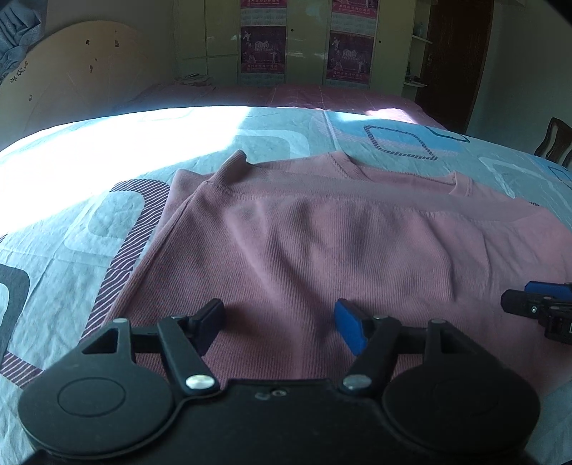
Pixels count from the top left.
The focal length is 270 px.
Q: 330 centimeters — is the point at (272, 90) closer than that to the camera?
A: yep
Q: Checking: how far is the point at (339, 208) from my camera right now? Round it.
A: 21 centimeters
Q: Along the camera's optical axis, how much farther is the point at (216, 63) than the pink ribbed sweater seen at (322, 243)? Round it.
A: 178 centimeters
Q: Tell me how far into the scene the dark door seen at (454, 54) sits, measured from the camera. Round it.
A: 195 centimeters
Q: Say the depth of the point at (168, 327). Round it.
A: 9 centimeters
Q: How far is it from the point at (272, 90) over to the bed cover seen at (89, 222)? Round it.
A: 158 centimeters
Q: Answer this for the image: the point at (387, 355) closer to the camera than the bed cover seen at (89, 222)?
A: yep
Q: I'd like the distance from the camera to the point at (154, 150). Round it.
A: 34 centimeters
